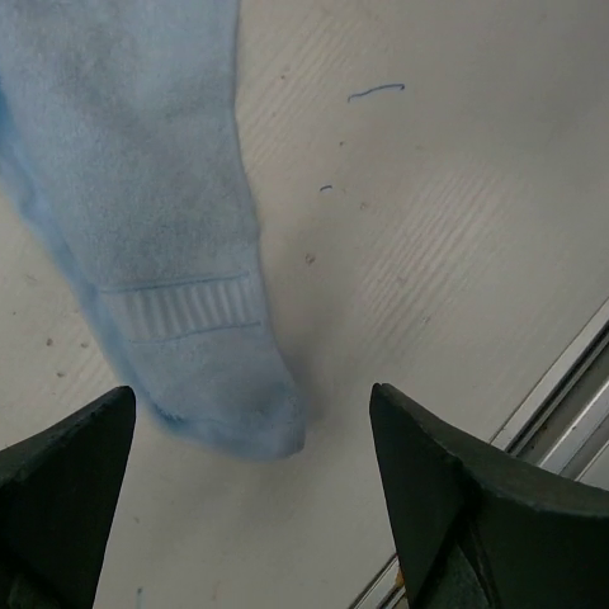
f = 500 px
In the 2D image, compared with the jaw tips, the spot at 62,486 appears lower.
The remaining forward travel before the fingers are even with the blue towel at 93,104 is 10.2 centimetres.
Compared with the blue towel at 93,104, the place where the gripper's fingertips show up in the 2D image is lower.
